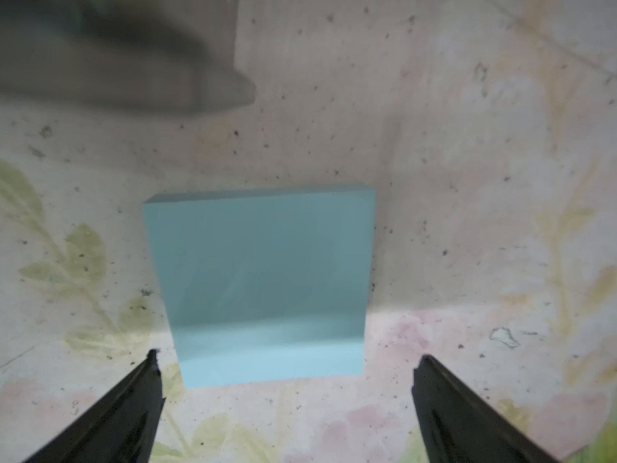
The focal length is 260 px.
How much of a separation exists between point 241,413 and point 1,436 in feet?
0.383

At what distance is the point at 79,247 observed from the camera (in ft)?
0.295

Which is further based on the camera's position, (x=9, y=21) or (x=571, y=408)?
(x=571, y=408)

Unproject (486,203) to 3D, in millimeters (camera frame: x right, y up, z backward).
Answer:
(69, 10, -107)

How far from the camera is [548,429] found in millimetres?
168

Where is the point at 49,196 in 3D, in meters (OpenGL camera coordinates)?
(-0.089, 0.011, -0.082)

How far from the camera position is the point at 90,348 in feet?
0.348

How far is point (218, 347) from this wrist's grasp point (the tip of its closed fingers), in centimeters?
2.9

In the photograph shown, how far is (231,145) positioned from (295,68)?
1.21 inches

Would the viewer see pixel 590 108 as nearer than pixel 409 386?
Yes

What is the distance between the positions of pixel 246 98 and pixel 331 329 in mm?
85

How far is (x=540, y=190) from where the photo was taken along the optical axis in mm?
109

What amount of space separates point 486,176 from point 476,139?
0.014 m

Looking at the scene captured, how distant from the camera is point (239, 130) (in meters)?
0.084

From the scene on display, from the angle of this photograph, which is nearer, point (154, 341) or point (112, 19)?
point (112, 19)

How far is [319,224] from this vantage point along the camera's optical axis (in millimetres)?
89

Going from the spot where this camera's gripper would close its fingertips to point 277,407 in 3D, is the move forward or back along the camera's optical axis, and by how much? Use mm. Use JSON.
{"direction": "forward", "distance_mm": 37}

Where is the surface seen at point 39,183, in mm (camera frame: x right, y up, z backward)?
(-91, 15, -80)

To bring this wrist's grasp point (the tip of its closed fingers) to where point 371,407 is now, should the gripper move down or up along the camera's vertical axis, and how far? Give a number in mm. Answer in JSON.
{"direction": "down", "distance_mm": 38}

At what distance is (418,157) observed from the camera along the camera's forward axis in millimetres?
97

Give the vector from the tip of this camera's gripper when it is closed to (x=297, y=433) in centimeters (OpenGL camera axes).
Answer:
(0.1, -5.4, -4.7)

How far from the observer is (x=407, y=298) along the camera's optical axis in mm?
119

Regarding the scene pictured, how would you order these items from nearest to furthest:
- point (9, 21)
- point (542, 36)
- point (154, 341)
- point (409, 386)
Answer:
point (9, 21) < point (542, 36) < point (154, 341) < point (409, 386)

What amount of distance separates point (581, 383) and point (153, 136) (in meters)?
0.238

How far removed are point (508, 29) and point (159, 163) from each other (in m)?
0.120

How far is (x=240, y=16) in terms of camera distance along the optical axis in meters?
0.073

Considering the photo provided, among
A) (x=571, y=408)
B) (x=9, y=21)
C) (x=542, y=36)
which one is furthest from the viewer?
(x=571, y=408)
